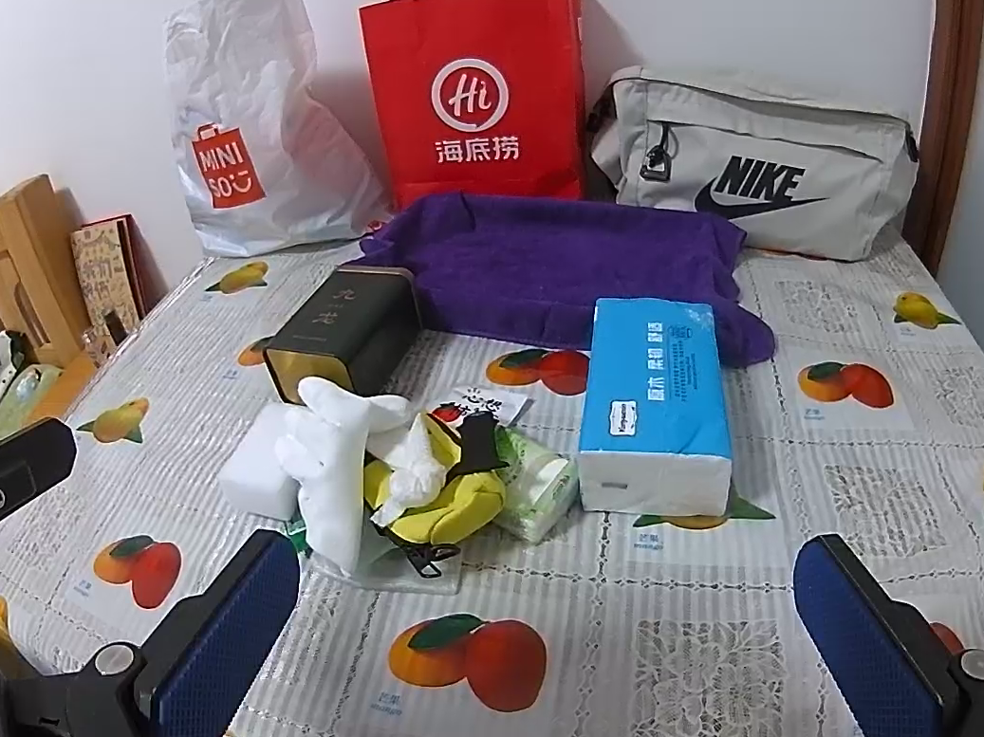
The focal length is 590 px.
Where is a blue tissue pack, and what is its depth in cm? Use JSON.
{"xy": [654, 444], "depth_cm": 31.7}
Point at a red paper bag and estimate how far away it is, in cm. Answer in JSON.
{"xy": [474, 71], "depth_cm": 56.1}
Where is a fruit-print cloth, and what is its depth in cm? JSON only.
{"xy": [685, 701], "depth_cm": 24.9}
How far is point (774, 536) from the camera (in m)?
0.322
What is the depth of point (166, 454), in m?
0.396
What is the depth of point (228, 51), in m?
0.472
